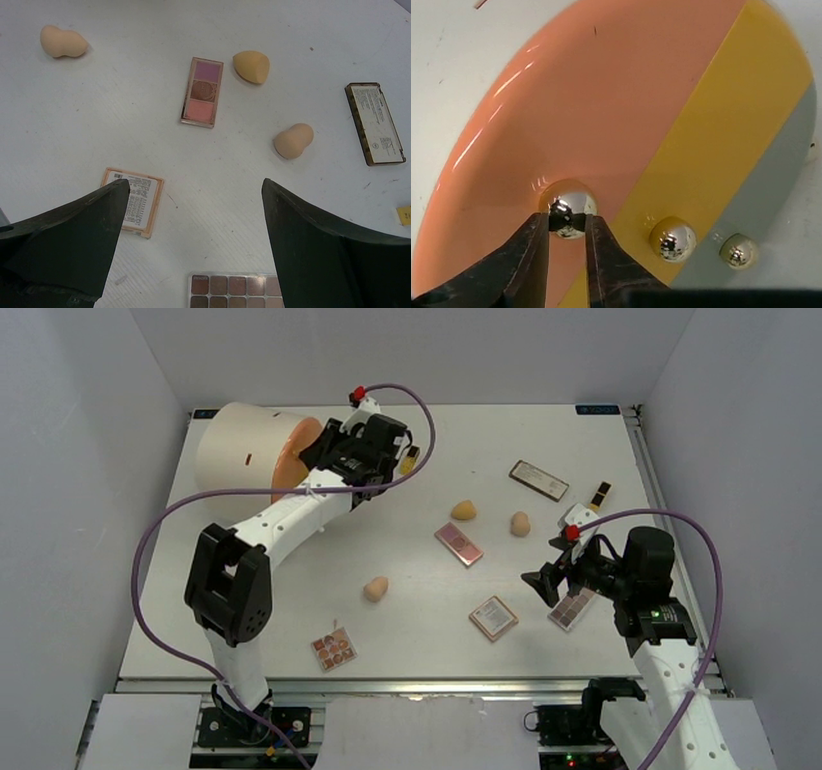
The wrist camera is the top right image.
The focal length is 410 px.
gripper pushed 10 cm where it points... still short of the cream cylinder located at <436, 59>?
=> no
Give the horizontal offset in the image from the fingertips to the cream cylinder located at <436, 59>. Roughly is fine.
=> left by 6 cm
